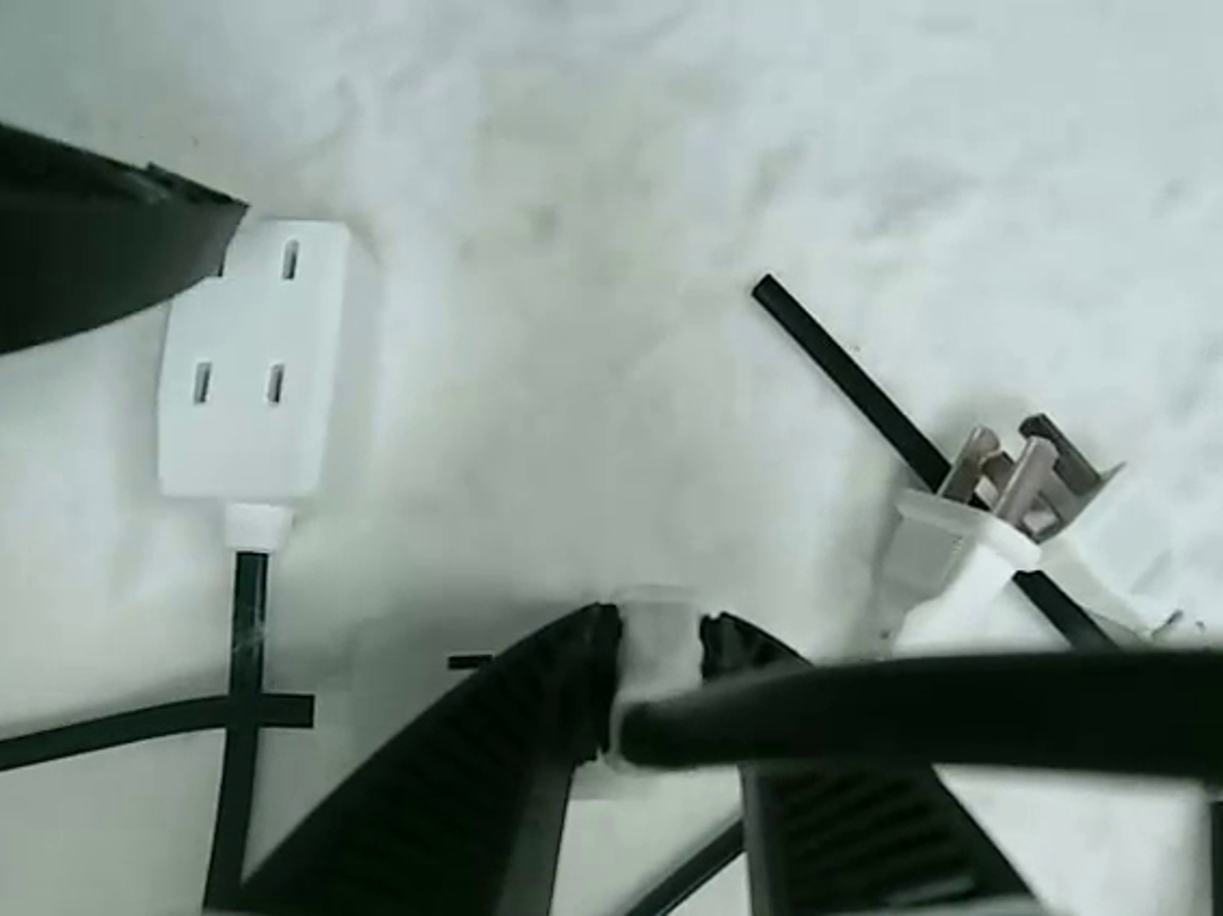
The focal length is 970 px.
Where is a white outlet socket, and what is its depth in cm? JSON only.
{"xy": [251, 359], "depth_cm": 16.1}
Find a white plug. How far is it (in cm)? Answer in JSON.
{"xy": [653, 642], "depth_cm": 13.0}
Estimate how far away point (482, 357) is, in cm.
17.5
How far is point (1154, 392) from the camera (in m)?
0.176
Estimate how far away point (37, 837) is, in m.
0.154
